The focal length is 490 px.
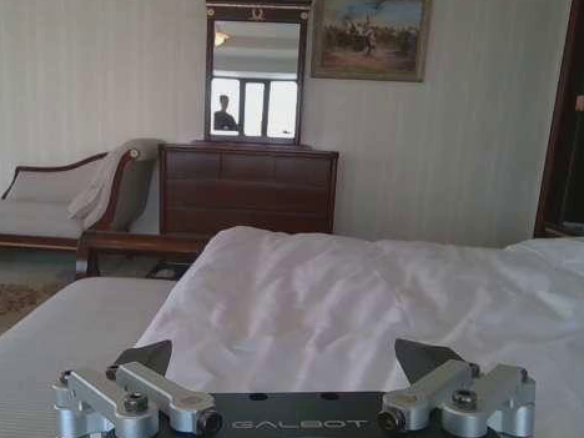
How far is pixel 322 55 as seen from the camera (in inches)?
140.29

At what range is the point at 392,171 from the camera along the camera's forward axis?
3.735 meters

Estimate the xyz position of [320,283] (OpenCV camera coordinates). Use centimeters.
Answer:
(6.5, 15.4, 116.4)

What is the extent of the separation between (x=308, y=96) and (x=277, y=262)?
251.2cm

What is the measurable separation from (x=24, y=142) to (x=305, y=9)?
2.282m

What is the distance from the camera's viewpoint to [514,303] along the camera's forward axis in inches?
44.11

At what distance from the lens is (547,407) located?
0.682m

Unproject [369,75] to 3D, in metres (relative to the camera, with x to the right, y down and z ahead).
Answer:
(0.552, -1.023, 3.604)

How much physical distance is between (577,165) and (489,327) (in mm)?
3108

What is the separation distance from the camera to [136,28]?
3.494 meters

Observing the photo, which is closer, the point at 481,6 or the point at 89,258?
the point at 89,258

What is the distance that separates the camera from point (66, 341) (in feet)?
3.825

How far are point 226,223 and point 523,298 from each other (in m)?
2.307

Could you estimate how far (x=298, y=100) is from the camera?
357.3 centimetres

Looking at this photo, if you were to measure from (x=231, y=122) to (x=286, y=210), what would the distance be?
0.826 m

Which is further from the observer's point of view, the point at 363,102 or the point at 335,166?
the point at 363,102

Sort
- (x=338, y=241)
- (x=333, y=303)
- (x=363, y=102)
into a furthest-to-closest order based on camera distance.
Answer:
(x=363, y=102), (x=338, y=241), (x=333, y=303)

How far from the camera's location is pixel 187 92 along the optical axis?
3580mm

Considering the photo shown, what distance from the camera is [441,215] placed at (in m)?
3.802

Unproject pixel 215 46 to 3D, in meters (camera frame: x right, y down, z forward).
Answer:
(-0.544, -1.212, 3.484)

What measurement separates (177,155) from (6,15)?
1.711 metres

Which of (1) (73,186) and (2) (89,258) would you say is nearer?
(2) (89,258)

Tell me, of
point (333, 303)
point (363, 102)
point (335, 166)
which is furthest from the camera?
point (363, 102)
